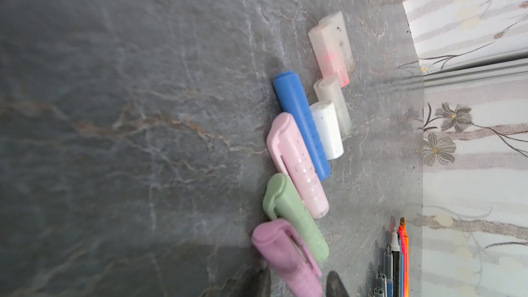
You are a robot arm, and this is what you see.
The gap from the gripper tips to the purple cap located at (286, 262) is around 1 cm.
